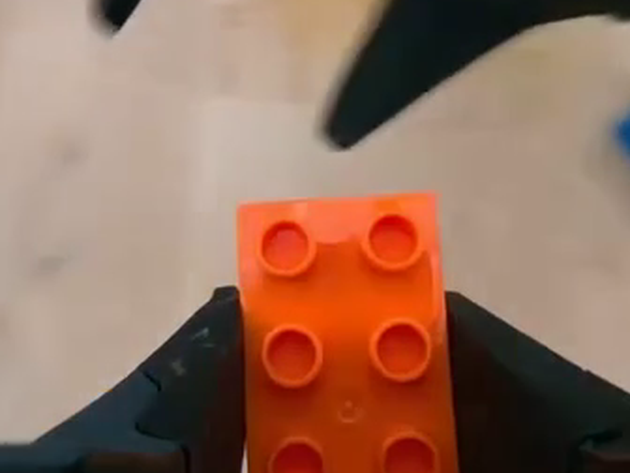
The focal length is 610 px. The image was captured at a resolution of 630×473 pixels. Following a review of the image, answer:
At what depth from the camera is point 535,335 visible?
9.88 inches

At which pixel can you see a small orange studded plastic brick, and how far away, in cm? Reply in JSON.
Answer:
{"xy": [342, 374], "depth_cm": 9.3}

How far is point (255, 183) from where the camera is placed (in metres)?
0.26

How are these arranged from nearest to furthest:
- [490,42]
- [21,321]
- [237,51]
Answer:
[490,42] < [21,321] < [237,51]

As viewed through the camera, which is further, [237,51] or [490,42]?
[237,51]

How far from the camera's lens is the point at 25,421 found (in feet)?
0.70

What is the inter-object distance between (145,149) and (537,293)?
17.5 cm

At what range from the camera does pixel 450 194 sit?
0.27 meters

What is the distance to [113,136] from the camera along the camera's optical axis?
25.4 cm

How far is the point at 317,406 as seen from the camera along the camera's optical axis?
9.2 centimetres

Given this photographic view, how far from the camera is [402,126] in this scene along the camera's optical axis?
0.27m

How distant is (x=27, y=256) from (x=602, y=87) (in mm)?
271

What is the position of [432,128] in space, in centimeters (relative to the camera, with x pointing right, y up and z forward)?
(5.2, 4.9, 27.6)

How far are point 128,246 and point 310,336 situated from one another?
16.6cm

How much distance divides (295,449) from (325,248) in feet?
0.10

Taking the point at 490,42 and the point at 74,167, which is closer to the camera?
the point at 490,42

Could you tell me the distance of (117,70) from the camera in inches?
10.41

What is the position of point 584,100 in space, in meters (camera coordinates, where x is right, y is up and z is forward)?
(0.127, 0.064, 0.291)
